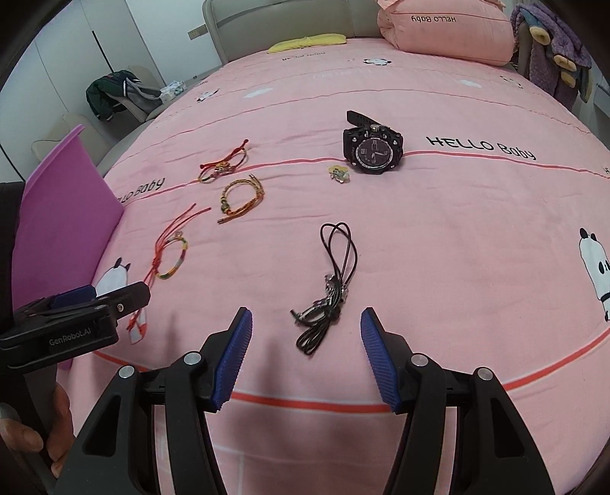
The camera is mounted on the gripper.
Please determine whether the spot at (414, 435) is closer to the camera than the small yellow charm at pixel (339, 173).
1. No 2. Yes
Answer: 2
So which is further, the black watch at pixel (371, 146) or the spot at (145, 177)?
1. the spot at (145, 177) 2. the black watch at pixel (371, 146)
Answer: 1
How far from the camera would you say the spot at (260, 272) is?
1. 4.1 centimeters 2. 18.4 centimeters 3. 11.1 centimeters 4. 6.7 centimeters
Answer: 2
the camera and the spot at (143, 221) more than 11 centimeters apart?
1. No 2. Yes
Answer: 2
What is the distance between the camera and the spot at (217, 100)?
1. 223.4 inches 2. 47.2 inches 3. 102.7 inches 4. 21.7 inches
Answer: 4
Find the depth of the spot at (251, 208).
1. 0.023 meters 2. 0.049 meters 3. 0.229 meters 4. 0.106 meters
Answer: 3
